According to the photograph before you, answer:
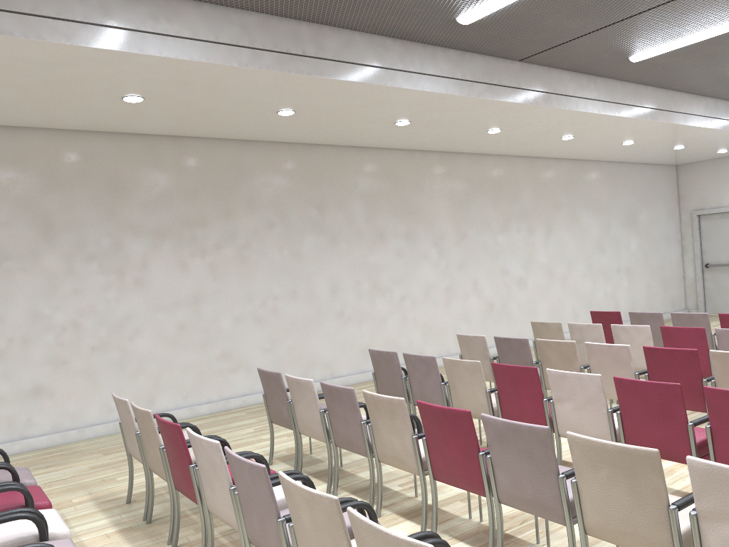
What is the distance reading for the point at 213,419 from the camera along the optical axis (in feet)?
25.2

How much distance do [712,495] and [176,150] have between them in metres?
7.00

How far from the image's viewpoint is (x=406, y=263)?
995 cm

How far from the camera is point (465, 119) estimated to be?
8120 millimetres

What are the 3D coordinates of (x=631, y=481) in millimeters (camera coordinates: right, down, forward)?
(1137, 886, 2693)

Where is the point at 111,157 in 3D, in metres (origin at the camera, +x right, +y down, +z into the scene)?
(-2.98, -1.38, 7.43)

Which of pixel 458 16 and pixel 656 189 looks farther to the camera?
pixel 656 189

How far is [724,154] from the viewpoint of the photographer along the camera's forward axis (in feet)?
43.9

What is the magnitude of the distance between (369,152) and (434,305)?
2686 millimetres

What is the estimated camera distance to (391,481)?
5.02 metres

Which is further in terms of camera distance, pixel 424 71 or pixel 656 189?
pixel 656 189

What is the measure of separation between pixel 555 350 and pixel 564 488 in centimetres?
306

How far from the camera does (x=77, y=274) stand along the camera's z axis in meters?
7.17

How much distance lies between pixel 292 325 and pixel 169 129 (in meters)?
3.02

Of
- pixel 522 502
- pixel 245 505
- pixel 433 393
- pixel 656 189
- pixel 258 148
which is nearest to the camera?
pixel 245 505

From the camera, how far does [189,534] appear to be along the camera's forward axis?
4.27 metres

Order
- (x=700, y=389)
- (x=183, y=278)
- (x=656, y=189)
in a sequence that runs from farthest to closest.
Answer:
(x=656, y=189) → (x=183, y=278) → (x=700, y=389)

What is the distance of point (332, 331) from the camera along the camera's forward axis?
9.12 m

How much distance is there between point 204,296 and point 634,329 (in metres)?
5.07

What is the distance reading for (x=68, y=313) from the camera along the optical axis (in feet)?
23.3

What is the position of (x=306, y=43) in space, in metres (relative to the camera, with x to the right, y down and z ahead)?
(-0.53, -2.11, 5.80)

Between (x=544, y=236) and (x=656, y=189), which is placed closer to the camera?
(x=544, y=236)

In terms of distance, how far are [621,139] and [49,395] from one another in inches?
365
